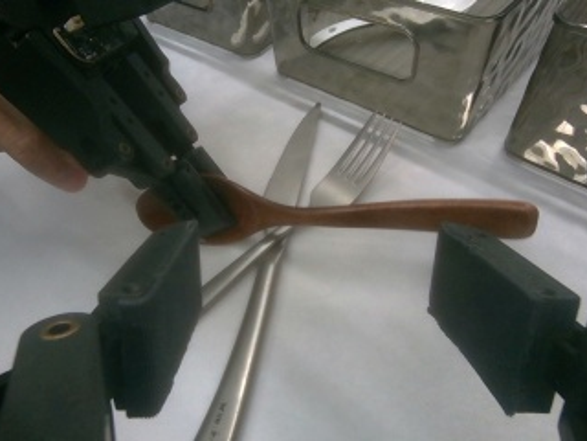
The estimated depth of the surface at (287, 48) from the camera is 278 mm.
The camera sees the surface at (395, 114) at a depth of 253 mm.
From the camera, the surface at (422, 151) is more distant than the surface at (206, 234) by 44 mm.
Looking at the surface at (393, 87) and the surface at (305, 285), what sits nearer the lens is the surface at (305, 285).
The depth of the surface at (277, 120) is 273 mm.
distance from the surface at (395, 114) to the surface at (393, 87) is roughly 19 mm
